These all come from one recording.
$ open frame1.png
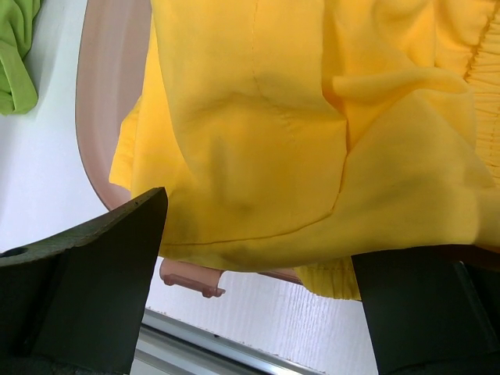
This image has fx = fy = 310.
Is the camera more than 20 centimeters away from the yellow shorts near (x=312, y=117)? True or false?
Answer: false
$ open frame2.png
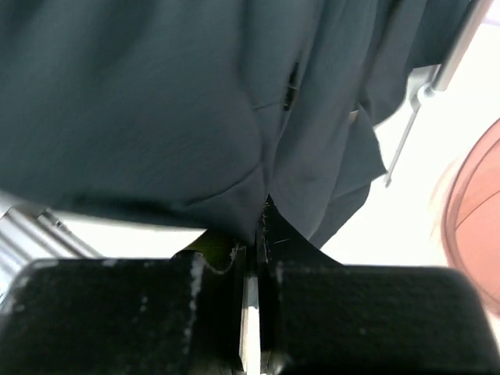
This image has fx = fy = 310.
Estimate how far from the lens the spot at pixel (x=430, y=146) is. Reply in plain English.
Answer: From where the picture was taken, the spot at pixel (x=430, y=146) is about 52.4 centimeters away.
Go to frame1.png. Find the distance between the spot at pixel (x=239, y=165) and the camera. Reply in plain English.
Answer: From the lens, the spot at pixel (x=239, y=165) is about 10.8 centimeters away.
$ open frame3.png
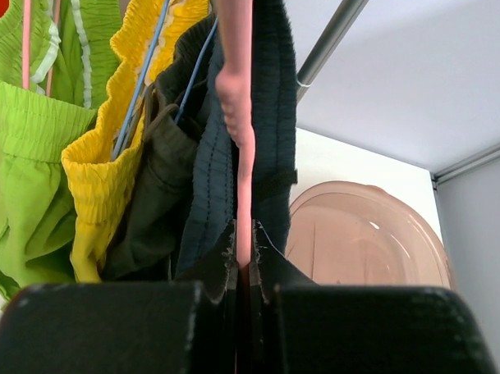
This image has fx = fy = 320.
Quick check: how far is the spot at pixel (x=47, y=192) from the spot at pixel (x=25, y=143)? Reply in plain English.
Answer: The spot at pixel (x=47, y=192) and the spot at pixel (x=25, y=143) sit about 4.3 centimeters from each other.
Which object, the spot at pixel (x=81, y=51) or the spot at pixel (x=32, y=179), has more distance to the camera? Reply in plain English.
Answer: Between the spot at pixel (x=81, y=51) and the spot at pixel (x=32, y=179), the greater distance from the camera belongs to the spot at pixel (x=81, y=51).
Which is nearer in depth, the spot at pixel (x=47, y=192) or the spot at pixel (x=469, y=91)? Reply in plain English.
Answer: Depth-wise, of the spot at pixel (x=47, y=192) and the spot at pixel (x=469, y=91), the nearer is the spot at pixel (x=47, y=192).
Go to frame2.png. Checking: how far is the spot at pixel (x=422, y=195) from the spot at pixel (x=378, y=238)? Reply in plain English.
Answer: Between the spot at pixel (x=422, y=195) and the spot at pixel (x=378, y=238), the distance is 11.2 centimeters.
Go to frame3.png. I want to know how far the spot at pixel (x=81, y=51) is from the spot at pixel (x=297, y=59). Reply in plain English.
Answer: The distance of the spot at pixel (x=81, y=51) from the spot at pixel (x=297, y=59) is about 39.6 centimeters.
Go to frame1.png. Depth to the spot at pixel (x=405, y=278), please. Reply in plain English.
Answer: The spot at pixel (x=405, y=278) lies at roughly 8.6 centimeters from the camera.
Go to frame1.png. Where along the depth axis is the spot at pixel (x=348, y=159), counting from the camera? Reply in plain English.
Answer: The scene depth at the spot at pixel (x=348, y=159) is 9.9 centimeters.
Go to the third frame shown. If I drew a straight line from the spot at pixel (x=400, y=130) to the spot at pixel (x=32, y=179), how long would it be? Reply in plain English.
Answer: The distance from the spot at pixel (x=400, y=130) to the spot at pixel (x=32, y=179) is 82.0 centimeters.
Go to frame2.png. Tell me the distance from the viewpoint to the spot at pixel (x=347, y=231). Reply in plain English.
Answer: The range from the camera to the spot at pixel (x=347, y=231) is 47.8 centimeters.
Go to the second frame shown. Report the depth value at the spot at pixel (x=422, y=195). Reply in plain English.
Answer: The spot at pixel (x=422, y=195) sits 49.0 centimeters from the camera.
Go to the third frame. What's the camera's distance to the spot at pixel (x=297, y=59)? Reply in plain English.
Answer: The camera sees the spot at pixel (x=297, y=59) at a depth of 64.6 centimeters.
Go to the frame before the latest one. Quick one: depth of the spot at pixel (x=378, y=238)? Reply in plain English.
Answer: Relative to the camera, the spot at pixel (x=378, y=238) sits at a depth of 46.5 centimeters.
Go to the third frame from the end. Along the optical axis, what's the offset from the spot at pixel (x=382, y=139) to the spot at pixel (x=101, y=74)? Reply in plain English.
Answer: From the camera, the spot at pixel (x=101, y=74) is more distant than the spot at pixel (x=382, y=139) by 12.7 centimeters.
